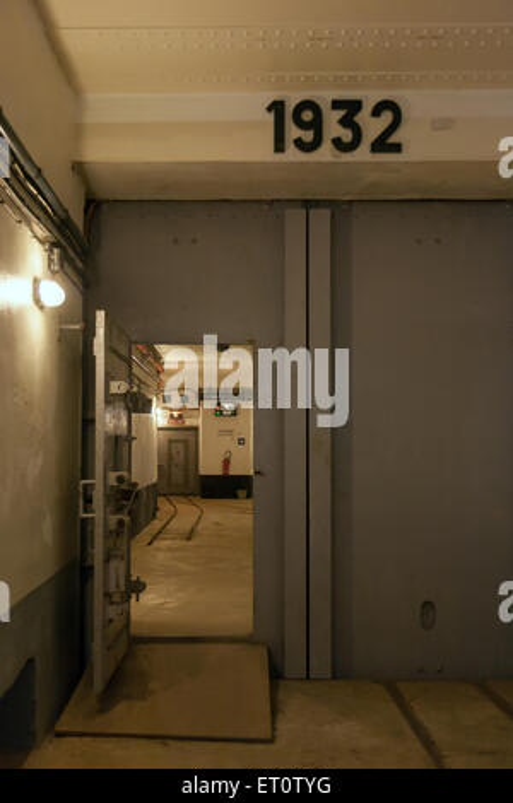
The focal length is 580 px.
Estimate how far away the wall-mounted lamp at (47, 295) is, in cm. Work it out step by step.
Endpoints: (33, 293), (65, 293)
Actual size ≈ 17.8 cm
Apparent size = 65 - 33 = 32 px
Distance = focal length × actual size / apparent size = 580 × 17.8 / 32 = 322.6 cm
